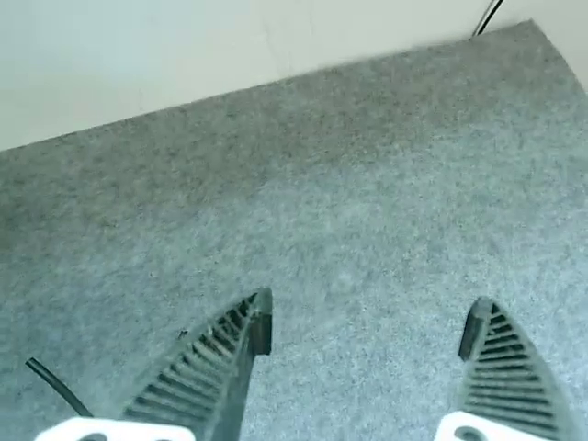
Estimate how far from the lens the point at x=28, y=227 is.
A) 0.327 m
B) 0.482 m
A) 0.327 m
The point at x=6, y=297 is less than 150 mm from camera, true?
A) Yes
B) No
B) No
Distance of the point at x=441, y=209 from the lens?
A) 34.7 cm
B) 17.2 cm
A) 34.7 cm
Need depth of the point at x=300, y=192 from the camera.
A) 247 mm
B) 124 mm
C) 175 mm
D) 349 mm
D) 349 mm
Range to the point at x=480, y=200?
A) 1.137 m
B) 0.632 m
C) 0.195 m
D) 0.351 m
D) 0.351 m
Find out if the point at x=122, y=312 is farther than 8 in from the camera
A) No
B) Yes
B) Yes
